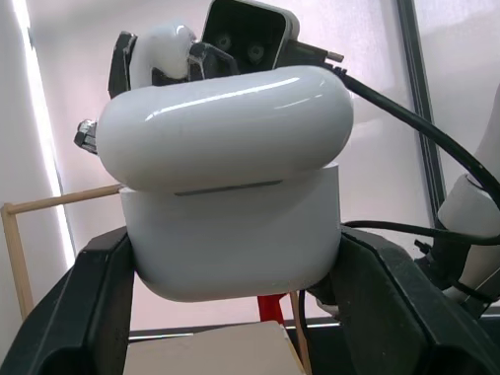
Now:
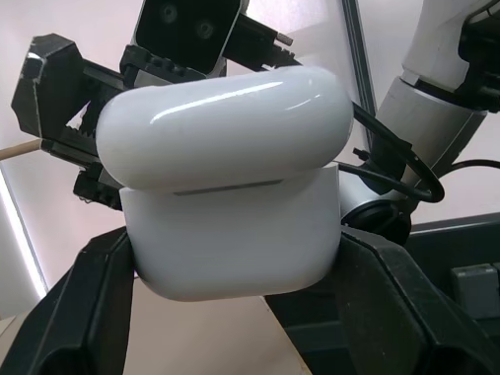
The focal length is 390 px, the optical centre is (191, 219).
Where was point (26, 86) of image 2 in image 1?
moved
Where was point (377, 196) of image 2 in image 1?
hidden
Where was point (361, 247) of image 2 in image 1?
on the gripper
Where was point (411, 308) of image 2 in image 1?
on the gripper
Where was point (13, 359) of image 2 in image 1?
on the gripper
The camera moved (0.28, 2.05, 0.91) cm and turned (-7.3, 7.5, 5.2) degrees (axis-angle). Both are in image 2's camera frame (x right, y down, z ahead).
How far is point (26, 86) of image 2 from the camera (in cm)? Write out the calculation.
Match in image 1: it moved, so can't triangulate
Depth: about 13.1 cm
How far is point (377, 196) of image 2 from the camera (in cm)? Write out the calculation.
Match in image 1: hidden, so can't triangulate
Depth: about 28.8 cm
